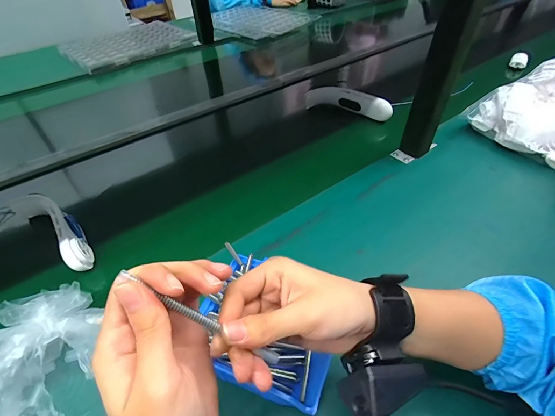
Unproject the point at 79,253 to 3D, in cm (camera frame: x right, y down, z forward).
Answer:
(-27.4, 6.3, 41.8)

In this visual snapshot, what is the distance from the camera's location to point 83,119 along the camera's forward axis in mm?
1516

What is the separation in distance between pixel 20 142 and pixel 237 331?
1.653 m

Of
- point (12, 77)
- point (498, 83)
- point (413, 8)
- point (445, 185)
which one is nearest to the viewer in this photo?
point (445, 185)

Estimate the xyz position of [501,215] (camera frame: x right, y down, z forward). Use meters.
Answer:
(0.362, 0.012, 0.489)

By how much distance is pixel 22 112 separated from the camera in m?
1.287

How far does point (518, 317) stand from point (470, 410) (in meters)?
0.104

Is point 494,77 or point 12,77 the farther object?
point 12,77

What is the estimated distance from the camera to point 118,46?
1075mm

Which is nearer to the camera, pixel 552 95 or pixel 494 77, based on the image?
pixel 552 95

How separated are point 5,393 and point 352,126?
759 mm

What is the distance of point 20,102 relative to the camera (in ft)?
4.131

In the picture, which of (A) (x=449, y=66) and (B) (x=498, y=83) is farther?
(B) (x=498, y=83)

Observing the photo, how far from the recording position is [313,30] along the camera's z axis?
5.034 ft

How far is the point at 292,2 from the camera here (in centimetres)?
151.2

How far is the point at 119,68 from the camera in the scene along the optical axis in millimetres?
1011

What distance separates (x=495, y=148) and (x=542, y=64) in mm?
322

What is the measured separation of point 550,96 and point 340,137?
1.485 feet

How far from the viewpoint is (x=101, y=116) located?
5.152 feet

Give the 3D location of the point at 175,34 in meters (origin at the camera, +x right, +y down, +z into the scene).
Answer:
(-0.390, -0.660, 1.151)

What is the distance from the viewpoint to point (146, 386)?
14.3 centimetres

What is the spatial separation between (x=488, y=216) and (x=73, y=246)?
2.076ft

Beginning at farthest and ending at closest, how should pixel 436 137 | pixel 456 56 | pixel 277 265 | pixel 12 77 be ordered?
1. pixel 12 77
2. pixel 436 137
3. pixel 456 56
4. pixel 277 265
